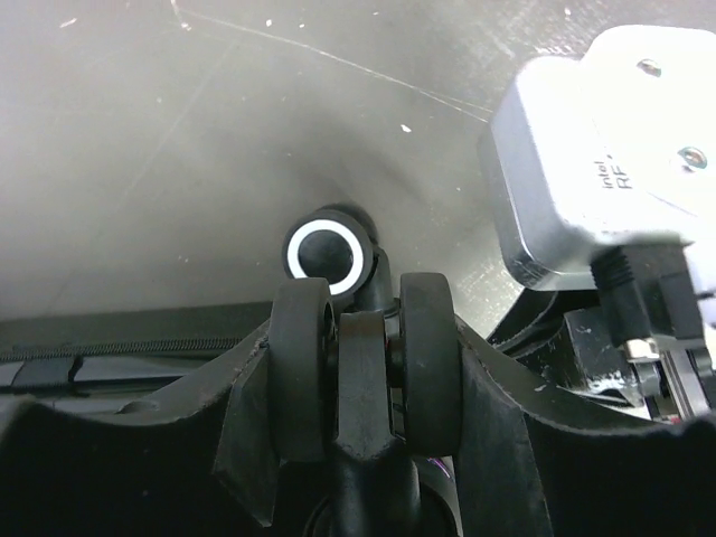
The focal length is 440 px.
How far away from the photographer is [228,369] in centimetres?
9.6

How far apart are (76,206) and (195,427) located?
1.020 ft

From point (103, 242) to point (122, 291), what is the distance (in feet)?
0.128

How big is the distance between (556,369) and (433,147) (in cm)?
17.5

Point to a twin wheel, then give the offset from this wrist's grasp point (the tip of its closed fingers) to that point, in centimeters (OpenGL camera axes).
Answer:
(431, 358), offset (1.6, -0.3, 3.9)

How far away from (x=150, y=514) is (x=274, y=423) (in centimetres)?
5.1

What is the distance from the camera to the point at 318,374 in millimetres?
111

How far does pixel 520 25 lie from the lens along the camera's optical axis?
10.05 inches

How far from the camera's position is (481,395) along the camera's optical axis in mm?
96

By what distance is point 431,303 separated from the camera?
0.119 meters

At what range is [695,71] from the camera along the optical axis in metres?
0.072

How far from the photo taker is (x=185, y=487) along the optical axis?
65mm

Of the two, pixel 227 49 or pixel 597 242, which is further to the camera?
pixel 227 49

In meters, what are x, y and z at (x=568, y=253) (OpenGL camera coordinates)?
(0.034, 0.003, -0.072)

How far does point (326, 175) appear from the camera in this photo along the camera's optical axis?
29.0 centimetres

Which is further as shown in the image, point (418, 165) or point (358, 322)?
point (418, 165)

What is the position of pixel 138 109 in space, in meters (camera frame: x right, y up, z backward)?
(-0.150, 0.106, -0.288)

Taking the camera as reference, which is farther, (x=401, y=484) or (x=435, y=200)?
(x=435, y=200)
